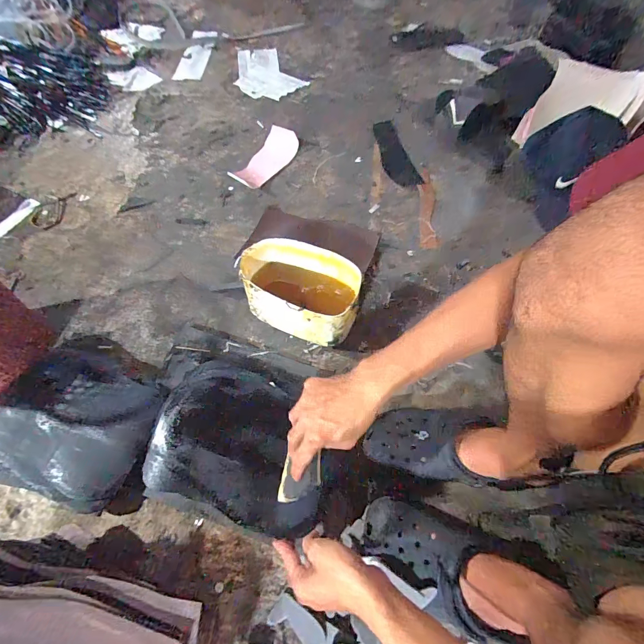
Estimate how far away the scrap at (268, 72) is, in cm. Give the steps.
Endpoints: (233, 84), (309, 83)
Actual span ≈ 23.3 cm
Apparent span = sqrt((309 - 233)^2 + (84 - 83)^2) = 76 px
Focal length ≈ 350 px
Depth = focal length * actual span / apparent span = 350 * 23.3 / 76 = 107.3 cm
